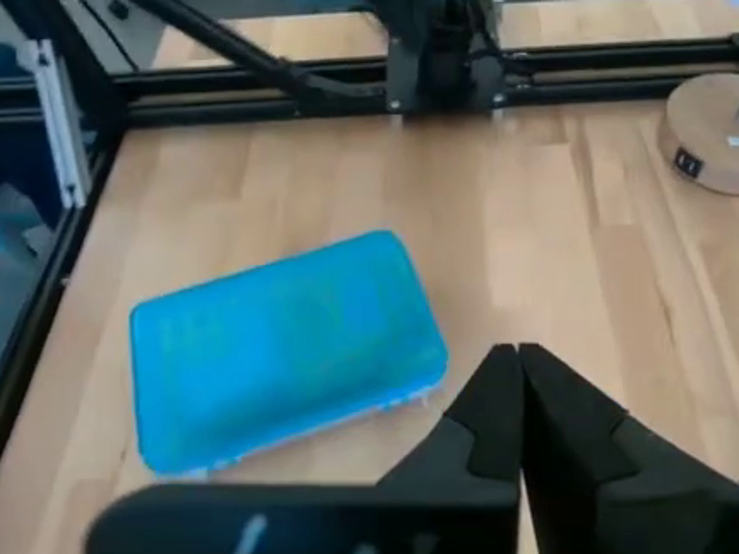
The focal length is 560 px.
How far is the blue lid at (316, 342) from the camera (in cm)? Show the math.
Physical size ~ 21.5 cm
Opposite edges: (136, 398), (429, 308)
Size in the image = sqrt((429 - 136)**2 + (398 - 308)**2) = 307 px
Depth = focal length * physical size / size in the image = 560 * 21.5 / 307 = 39.2 cm
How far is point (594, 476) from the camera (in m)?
0.062
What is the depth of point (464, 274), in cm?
48.3
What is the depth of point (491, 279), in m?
0.480
